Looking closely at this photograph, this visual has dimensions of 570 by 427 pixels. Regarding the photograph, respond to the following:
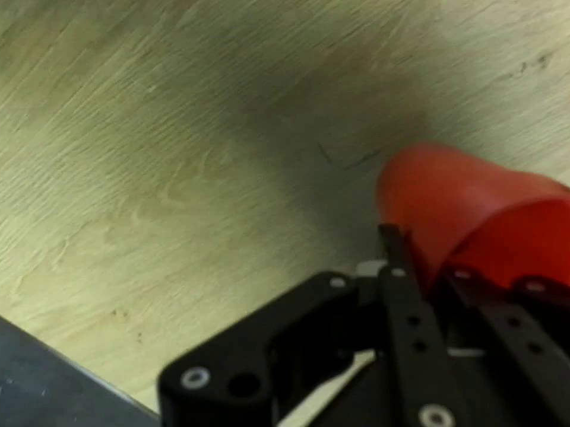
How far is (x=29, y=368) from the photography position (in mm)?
408

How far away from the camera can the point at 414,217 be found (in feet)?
0.537

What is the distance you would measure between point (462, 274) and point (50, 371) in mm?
407

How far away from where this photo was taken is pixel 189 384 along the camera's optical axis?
3.34 inches

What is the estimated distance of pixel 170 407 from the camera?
0.080 meters

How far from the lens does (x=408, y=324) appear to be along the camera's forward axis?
9.4 centimetres

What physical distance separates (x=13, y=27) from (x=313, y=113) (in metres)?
0.166

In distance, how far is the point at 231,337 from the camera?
0.098 m

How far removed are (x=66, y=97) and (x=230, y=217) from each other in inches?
4.78

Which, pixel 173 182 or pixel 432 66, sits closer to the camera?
pixel 432 66

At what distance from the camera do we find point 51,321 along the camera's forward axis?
37.0 cm

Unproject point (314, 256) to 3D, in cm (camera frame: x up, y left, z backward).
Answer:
(-3.2, -2.3, -32.6)

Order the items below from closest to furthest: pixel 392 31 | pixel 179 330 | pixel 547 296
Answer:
pixel 547 296 → pixel 392 31 → pixel 179 330

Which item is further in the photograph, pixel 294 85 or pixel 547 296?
pixel 294 85

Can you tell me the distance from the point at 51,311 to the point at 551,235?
14.16 inches

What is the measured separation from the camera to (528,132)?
0.871ft

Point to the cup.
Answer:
(439, 178)

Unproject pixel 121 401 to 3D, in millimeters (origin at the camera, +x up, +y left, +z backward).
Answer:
(-183, 158, -436)
